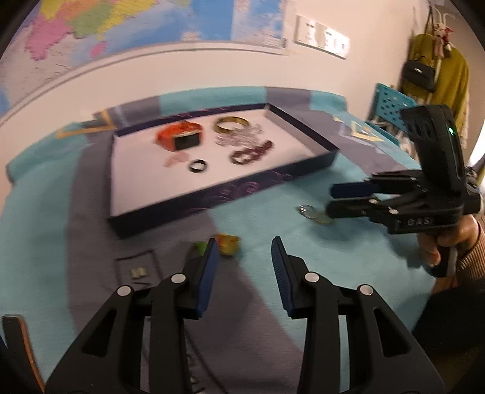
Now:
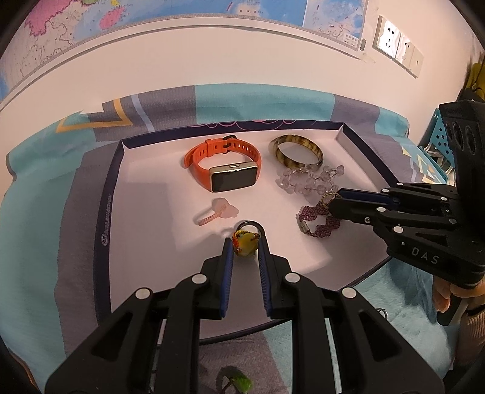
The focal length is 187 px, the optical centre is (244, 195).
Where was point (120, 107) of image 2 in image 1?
[107, 115]
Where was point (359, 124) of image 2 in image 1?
[293, 105]
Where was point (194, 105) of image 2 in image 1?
[159, 108]
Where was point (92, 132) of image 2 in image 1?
[85, 137]
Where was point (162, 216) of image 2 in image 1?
[144, 167]
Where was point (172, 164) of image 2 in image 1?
[148, 142]
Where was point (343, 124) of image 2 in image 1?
[268, 104]
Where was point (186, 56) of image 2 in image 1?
[151, 75]
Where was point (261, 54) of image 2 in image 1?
[202, 66]
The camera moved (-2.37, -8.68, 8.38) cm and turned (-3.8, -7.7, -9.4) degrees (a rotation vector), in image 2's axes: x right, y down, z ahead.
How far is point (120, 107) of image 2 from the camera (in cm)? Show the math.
In image 1: (107, 115)
Lens distortion: too large to triangulate
Depth ≈ 19.8 cm
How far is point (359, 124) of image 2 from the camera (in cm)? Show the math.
In image 1: (293, 105)
Lens distortion: too large to triangulate
Depth ≈ 34.4 cm
